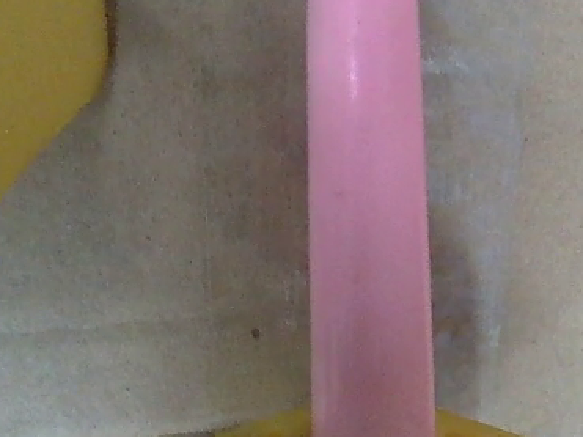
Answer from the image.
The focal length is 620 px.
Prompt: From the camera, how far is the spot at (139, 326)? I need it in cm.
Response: 8.8 centimeters

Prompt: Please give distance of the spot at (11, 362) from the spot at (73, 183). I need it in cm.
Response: 2.6 centimeters

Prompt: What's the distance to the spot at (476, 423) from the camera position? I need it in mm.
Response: 81 millimeters

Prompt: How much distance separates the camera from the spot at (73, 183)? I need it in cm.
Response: 8.2 centimeters

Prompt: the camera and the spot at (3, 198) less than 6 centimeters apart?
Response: nope

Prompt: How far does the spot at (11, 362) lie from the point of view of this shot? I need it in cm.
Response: 8.7 centimeters

